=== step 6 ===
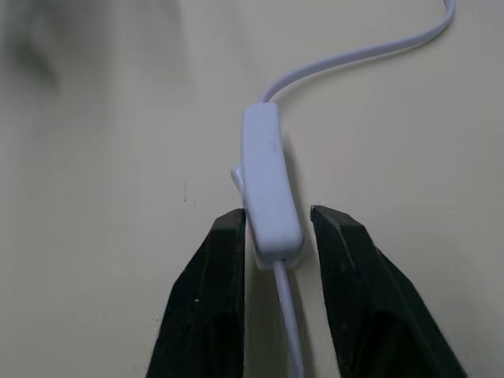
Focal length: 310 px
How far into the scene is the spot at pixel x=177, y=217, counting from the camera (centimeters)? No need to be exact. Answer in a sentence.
The spot at pixel x=177, y=217 is at a depth of 13cm.
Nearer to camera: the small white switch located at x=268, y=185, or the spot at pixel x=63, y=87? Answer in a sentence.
Of the small white switch located at x=268, y=185 and the spot at pixel x=63, y=87, the shallower in depth is the small white switch located at x=268, y=185.
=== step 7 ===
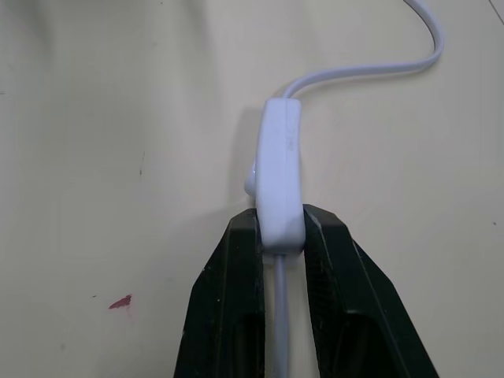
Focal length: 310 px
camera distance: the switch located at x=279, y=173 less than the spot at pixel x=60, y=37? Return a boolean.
true
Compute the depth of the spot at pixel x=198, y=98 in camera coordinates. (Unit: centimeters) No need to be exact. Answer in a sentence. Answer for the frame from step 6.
Along the camera's viewing axis, the spot at pixel x=198, y=98 is 16cm out.
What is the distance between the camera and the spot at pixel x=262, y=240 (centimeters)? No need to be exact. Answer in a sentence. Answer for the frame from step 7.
The distance from the camera to the spot at pixel x=262, y=240 is 8cm.
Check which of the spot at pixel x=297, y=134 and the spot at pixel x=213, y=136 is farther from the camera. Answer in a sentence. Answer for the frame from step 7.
Out of the spot at pixel x=297, y=134 and the spot at pixel x=213, y=136, the one further from the camera is the spot at pixel x=213, y=136.
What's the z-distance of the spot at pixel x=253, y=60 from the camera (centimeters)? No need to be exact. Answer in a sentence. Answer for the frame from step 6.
The distance between the lens and the spot at pixel x=253, y=60 is 16cm.
